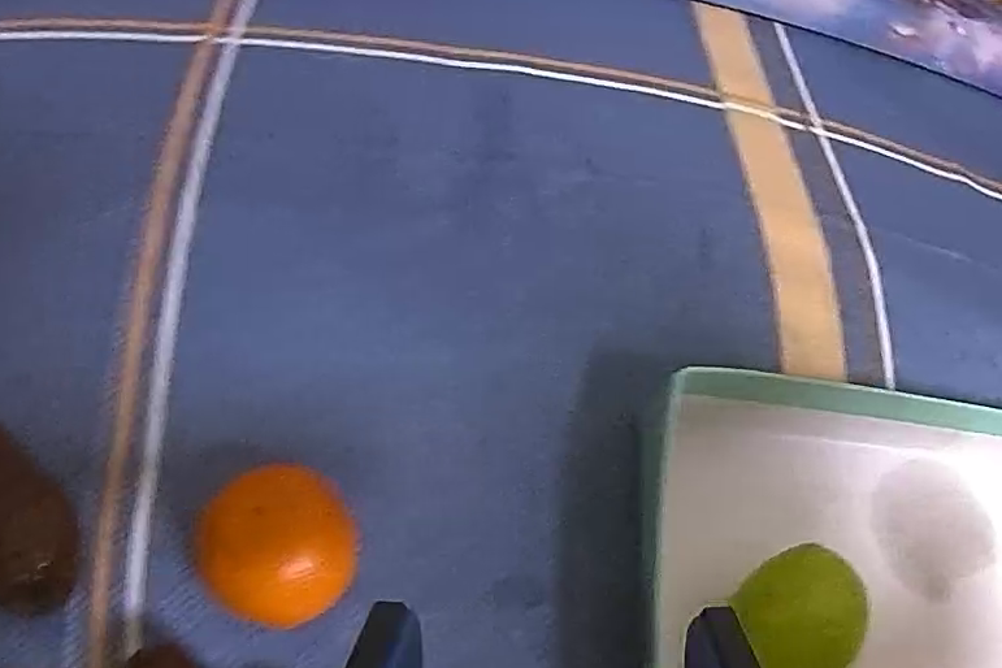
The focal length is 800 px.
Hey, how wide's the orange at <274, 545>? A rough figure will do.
4 cm

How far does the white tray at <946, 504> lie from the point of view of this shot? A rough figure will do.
26 cm

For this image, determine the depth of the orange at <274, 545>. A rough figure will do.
17 cm

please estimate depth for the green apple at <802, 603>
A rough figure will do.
19 cm

